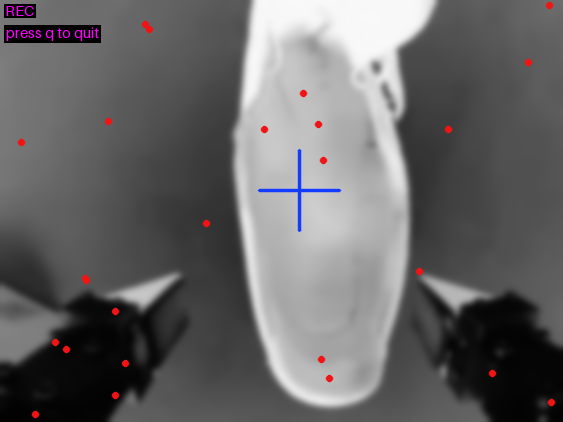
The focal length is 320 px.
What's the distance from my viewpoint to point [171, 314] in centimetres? 9.8
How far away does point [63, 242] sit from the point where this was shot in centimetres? 24.8
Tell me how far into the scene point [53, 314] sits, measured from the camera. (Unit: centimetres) 24.2
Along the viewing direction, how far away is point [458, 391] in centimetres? 6.8
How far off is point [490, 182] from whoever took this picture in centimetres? 21.0
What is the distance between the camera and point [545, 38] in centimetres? 20.0
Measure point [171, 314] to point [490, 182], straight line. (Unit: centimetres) 23.5
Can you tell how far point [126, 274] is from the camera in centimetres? 24.0
